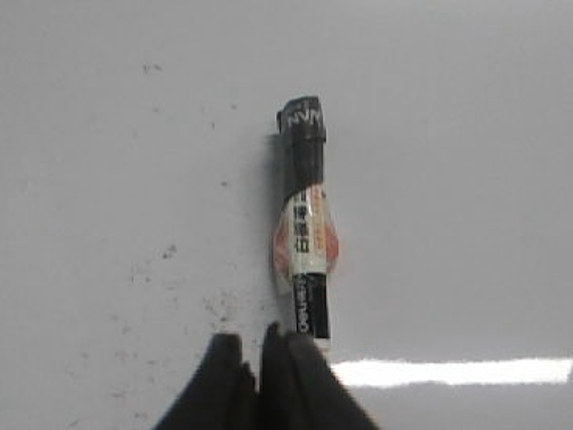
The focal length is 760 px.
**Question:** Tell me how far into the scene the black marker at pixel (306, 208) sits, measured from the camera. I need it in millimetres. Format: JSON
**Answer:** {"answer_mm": 333}

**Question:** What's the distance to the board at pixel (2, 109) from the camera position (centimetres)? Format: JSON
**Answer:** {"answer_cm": 36.6}

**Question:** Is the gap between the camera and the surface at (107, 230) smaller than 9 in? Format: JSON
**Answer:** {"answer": false}

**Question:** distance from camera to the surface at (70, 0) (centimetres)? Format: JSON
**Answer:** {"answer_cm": 38.1}

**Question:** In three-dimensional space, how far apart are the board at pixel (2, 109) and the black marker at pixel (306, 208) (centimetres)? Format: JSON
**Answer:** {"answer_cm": 15.8}

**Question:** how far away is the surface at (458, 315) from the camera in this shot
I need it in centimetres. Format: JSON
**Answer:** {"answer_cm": 34.8}

